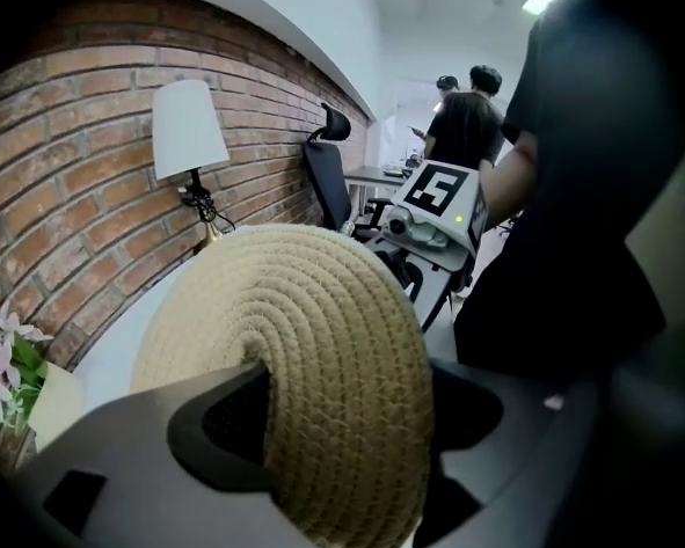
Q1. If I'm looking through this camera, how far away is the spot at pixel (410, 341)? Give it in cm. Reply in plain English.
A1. 6.6 cm from the camera.

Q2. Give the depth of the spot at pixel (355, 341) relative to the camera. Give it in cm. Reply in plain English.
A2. The spot at pixel (355, 341) sits about 6.9 cm away.

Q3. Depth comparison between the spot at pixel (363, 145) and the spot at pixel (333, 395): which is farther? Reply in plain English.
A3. the spot at pixel (363, 145)

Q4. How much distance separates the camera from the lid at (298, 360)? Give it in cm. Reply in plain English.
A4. 7.0 cm.

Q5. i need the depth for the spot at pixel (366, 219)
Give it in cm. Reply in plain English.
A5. Around 274.0 cm.

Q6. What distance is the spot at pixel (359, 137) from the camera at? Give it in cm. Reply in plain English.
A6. Maybe 177.9 cm.

